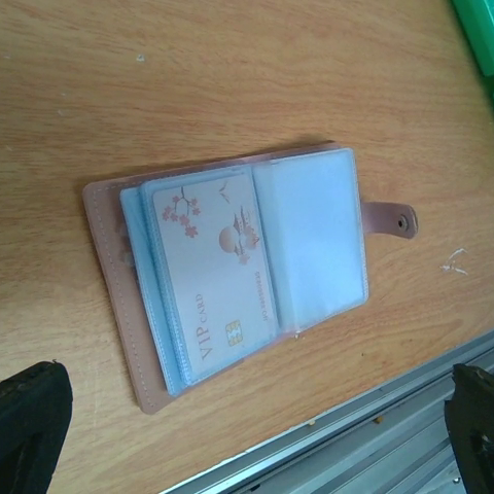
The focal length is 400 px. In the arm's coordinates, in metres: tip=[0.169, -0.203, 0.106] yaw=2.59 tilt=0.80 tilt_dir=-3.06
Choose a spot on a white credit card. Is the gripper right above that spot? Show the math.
White credit card: at (209, 221)
Going straight down, the gripper lands at: (116, 319)
Error right in the image ≈ 0.040 m
Error up in the image ≈ 0.041 m
Image right, in the arm's axes = (cos(yaw), sin(yaw)) = (cos(2.59), sin(2.59)) = (-0.852, 0.524)
Image up, in the arm's axes = (-sin(yaw), cos(yaw)) = (-0.524, -0.852)
Move = error right × image right + error up × image up = 0.040 × (-0.852, 0.524) + 0.041 × (-0.524, -0.852) = (-0.056, -0.014) m
Target = tip + move = (0.169, -0.203) + (-0.056, -0.014) = (0.113, -0.217) m
Length of the move = √((-0.056)² + (-0.014)²) = 0.058 m
Lined up (within 0.02 m)? 0.058 ≥ 0.02, so no
